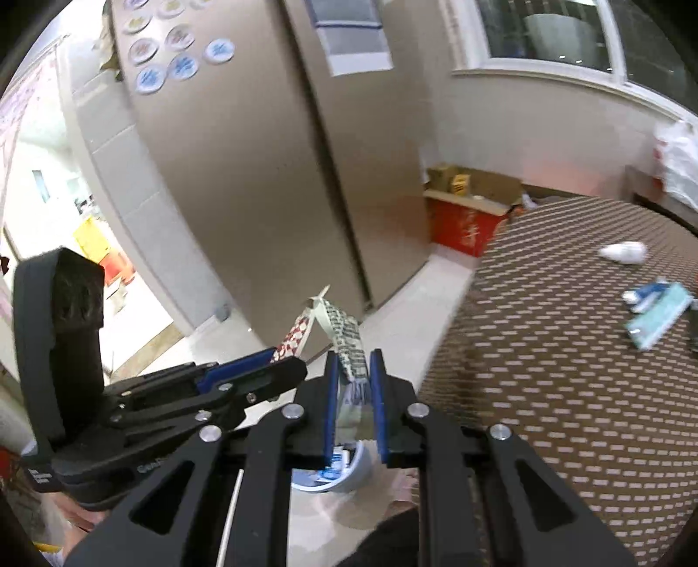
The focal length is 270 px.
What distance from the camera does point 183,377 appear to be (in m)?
0.15

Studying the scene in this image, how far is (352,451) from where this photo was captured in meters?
0.65

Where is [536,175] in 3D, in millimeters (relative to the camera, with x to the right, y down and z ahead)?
(839, -529, 912)

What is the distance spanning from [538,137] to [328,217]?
97.2cm

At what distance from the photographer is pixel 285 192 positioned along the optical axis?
2.253 ft

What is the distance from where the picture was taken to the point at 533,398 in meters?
0.13

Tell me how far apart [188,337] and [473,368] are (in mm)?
1568

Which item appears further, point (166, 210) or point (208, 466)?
point (166, 210)

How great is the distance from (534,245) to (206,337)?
1.47m

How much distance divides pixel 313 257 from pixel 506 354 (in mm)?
732

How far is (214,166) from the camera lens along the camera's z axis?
0.53 meters

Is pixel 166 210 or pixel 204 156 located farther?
pixel 166 210

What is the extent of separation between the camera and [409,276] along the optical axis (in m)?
1.25

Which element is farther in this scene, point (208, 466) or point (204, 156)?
point (204, 156)

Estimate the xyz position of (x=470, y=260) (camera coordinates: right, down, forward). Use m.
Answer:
(0.615, -0.167, 1.265)

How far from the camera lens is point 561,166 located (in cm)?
78.3

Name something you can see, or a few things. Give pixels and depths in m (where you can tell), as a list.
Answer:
- bin [349, 471]: 0.483 m
- beige fridge [262, 153]: 0.594 m
- brown patterned cloth [567, 370]: 0.134 m
- white crumpled scrap [624, 253]

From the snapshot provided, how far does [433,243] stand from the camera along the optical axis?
142.9 centimetres
